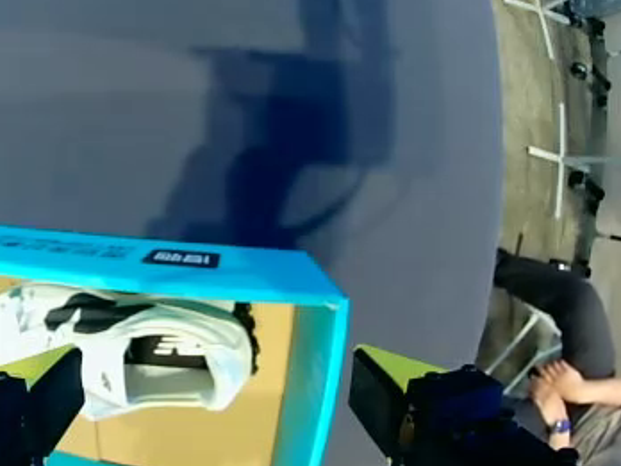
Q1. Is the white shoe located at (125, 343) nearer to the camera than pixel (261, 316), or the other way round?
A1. white shoe located at (125, 343)

